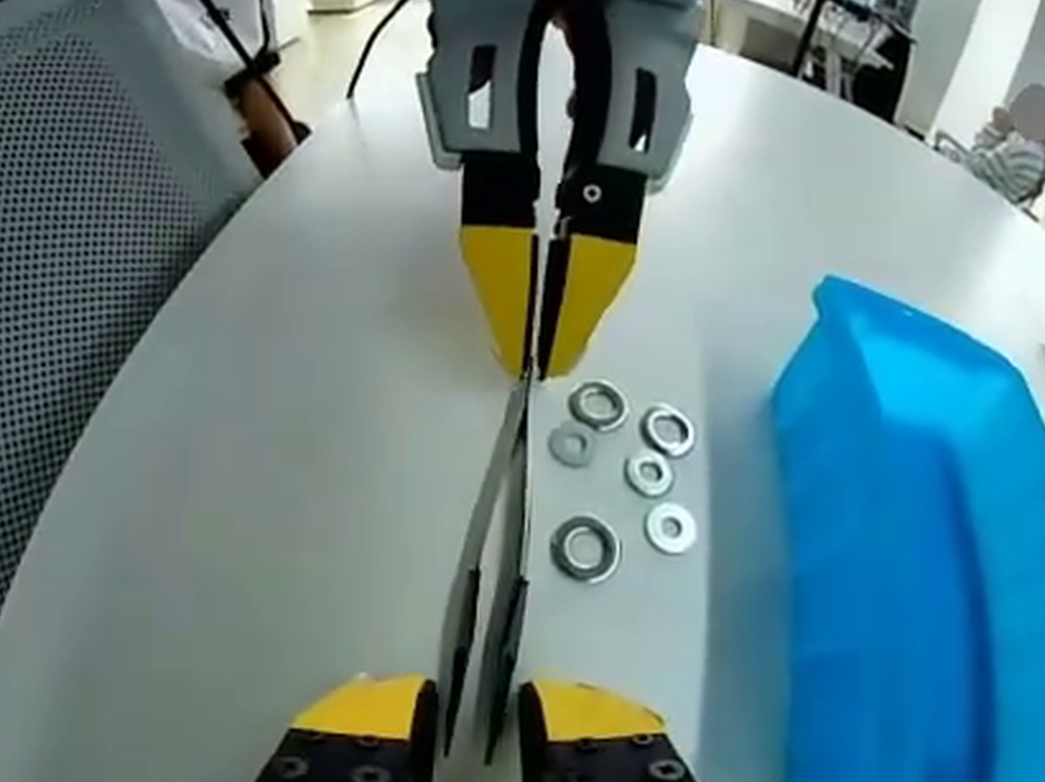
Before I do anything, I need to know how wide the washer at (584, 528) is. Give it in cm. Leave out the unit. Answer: 1.9
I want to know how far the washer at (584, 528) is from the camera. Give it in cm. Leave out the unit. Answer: 14.9
